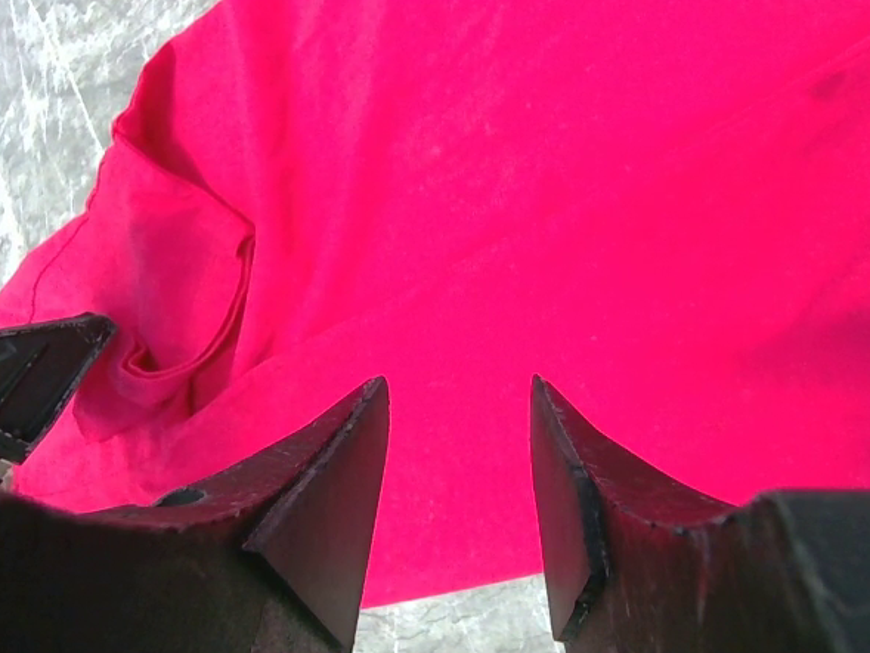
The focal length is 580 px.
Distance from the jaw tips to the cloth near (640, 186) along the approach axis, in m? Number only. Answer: 0.093
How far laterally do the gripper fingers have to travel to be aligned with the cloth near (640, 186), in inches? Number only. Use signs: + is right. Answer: 2.5
